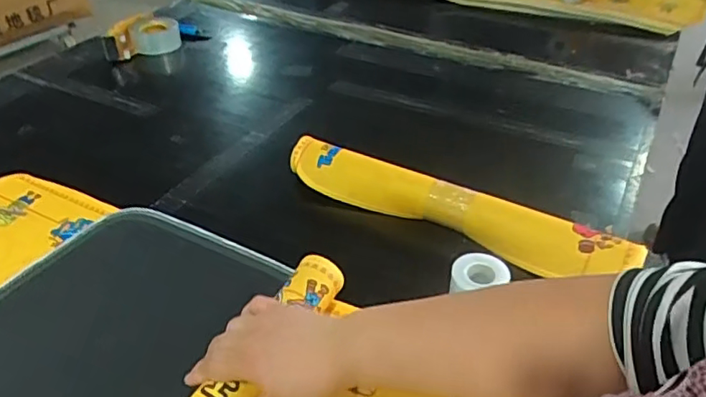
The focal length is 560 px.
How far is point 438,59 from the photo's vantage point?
1.292 meters

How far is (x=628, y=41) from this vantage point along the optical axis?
4.724ft

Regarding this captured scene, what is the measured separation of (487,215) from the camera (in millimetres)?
763

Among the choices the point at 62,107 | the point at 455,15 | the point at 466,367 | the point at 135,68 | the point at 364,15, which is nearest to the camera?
the point at 466,367

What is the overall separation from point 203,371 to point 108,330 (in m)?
0.253

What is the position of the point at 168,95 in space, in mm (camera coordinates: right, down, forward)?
(-387, -215, 1171)

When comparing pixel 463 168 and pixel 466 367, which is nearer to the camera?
pixel 466 367

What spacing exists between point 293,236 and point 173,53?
0.735 m

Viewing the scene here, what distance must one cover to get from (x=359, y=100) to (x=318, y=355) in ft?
2.537

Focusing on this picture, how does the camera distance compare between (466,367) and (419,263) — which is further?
(419,263)

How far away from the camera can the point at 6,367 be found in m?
0.606

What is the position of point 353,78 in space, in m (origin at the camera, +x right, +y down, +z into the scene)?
(0.001, -0.259, 1.207)

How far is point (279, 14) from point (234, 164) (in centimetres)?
83.3

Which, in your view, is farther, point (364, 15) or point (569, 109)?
point (364, 15)

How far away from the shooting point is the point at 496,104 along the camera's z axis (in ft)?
3.654

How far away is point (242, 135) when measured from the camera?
1.047m

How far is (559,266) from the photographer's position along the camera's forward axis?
0.702m

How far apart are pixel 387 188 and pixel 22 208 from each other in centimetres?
50.2

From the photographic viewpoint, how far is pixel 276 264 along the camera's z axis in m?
0.642

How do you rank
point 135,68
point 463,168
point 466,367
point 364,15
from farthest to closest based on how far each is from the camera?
point 364,15 → point 135,68 → point 463,168 → point 466,367

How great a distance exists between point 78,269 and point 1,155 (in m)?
0.472

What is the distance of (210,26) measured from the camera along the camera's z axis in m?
1.587

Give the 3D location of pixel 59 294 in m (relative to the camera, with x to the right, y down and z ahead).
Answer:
(-0.348, 0.114, 0.662)
